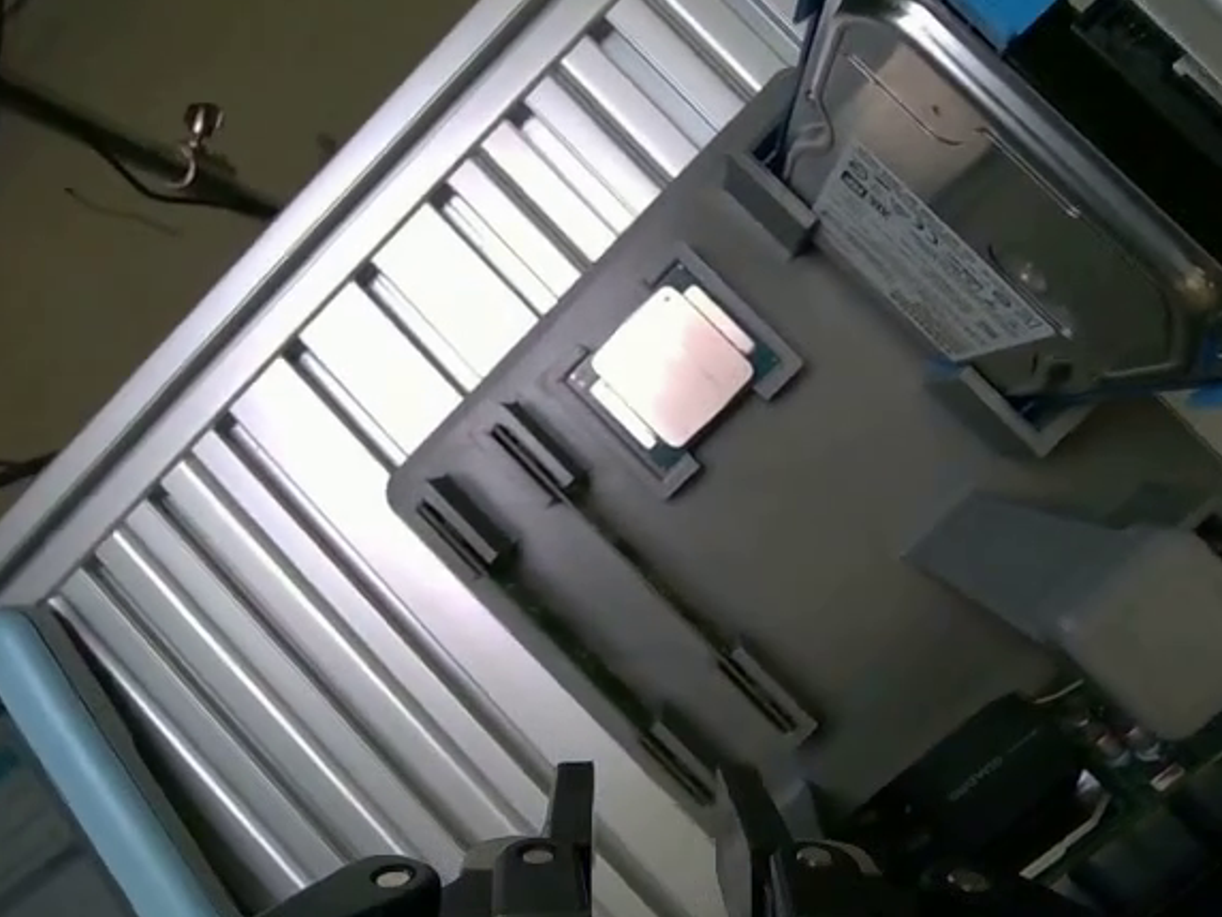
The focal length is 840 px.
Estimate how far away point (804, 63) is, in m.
0.188
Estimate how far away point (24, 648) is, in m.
0.302
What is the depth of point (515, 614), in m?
0.287
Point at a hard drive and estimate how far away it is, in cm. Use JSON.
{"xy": [956, 193], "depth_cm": 16.4}
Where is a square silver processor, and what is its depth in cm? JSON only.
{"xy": [674, 364], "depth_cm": 27.1}
